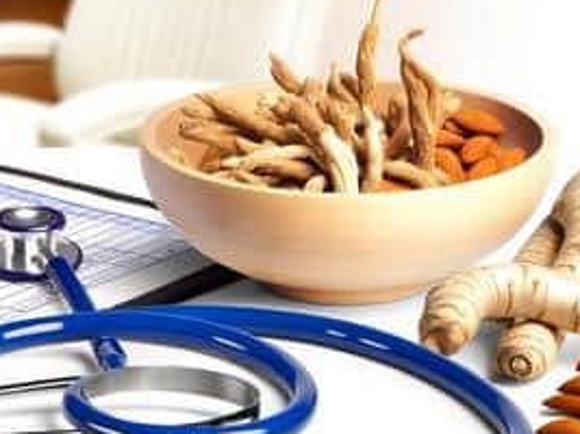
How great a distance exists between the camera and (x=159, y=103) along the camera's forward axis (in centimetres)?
277

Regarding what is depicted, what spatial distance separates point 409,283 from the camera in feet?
3.64

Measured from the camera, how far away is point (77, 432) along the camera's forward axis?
886 millimetres

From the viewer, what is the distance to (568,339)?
1097mm

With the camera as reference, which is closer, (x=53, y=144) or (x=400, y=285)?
(x=400, y=285)

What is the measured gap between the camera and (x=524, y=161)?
1121 millimetres

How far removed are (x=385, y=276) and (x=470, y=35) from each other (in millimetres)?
3334

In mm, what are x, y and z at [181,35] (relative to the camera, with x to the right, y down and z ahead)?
(-219, -366, 3248)

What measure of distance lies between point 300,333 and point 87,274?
198 mm

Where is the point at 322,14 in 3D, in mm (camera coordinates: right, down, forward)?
(63, -395, 3133)

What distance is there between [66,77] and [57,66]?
41 millimetres

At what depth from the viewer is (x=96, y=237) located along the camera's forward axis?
4.14 feet

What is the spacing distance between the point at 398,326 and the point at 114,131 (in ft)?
5.39

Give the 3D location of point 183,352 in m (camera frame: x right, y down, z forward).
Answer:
(-0.07, 0.09, 1.03)

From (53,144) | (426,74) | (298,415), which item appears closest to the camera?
(298,415)

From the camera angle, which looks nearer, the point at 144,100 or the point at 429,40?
the point at 144,100

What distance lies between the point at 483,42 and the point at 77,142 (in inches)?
75.6

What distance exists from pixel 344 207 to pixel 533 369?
0.52 feet

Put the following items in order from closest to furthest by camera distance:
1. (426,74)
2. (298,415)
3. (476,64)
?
1. (298,415)
2. (426,74)
3. (476,64)

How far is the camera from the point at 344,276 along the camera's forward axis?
1.08 metres

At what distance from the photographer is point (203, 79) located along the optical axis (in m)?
3.16

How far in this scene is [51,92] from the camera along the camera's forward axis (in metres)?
5.30

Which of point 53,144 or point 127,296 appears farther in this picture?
point 53,144
